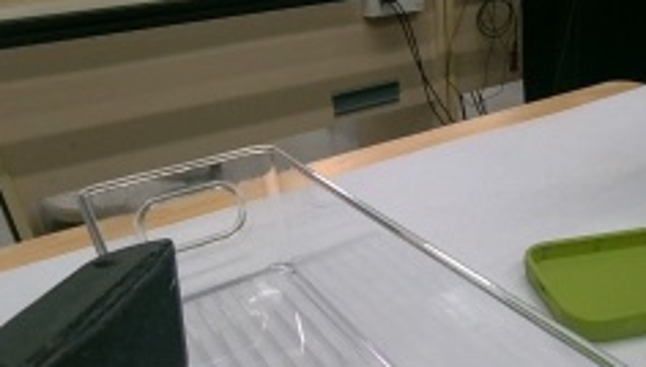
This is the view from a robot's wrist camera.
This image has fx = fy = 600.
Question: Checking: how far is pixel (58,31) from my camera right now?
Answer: 41.3 in

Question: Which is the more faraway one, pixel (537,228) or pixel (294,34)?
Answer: pixel (294,34)

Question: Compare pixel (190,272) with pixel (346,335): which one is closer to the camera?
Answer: pixel (346,335)

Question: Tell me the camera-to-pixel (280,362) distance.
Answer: 10.7 in

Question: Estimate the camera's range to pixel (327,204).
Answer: 10.8 in

